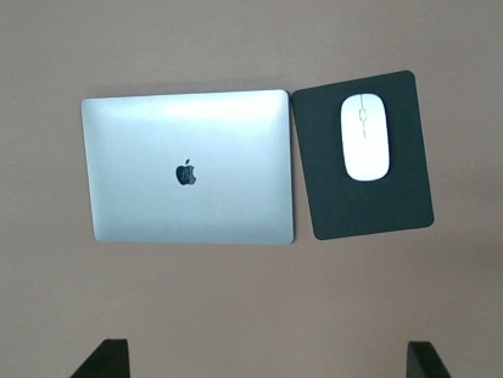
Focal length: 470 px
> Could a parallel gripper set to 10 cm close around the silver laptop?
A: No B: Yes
A: No
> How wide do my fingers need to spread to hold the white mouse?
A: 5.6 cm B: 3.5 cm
A: 5.6 cm
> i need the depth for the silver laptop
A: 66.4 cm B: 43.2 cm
A: 66.4 cm
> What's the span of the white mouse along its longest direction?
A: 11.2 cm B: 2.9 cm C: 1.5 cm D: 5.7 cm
A: 11.2 cm
